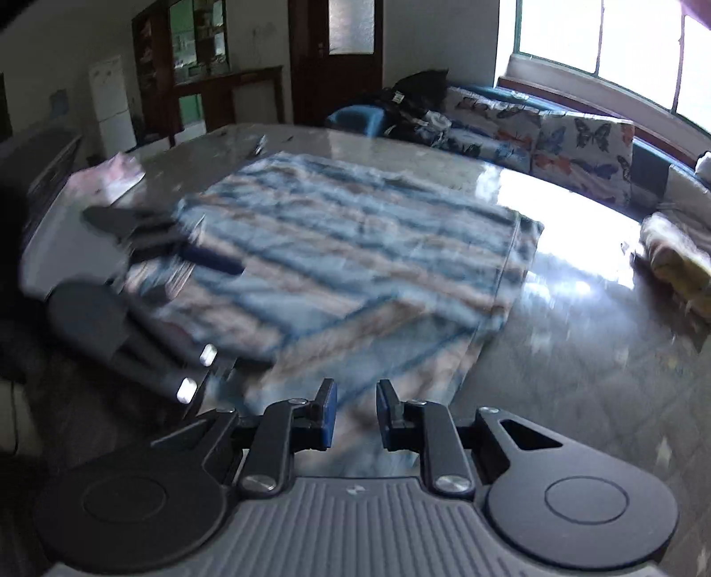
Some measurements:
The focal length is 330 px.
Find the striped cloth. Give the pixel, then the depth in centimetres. (347, 248), 32 centimeters
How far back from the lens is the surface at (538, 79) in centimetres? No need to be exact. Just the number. 173
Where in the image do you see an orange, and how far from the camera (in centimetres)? orange not found
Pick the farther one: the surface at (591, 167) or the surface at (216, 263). surface at (591, 167)
